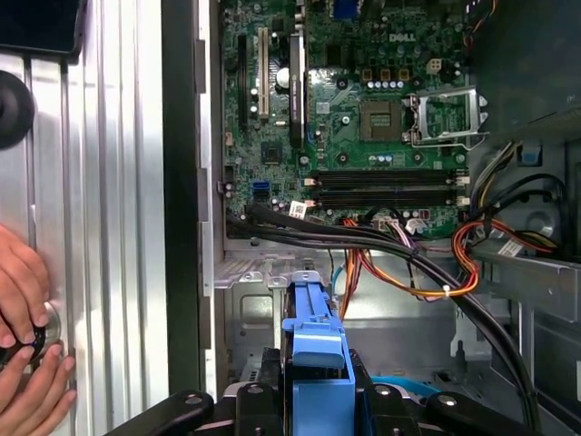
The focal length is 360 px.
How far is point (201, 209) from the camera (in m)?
0.21
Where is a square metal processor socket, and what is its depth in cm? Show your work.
Location: (379, 115)
Edges: (360, 120), (400, 120)
Apparent span = 400 - 360 = 40 px
True span ≈ 4.0 cm
Distance from the camera = focal length * true span / apparent span = 360 * 4.0 / 40 = 36.0 cm
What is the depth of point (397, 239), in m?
0.32
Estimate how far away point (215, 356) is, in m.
0.22
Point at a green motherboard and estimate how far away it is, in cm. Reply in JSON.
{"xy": [372, 56], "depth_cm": 35.8}
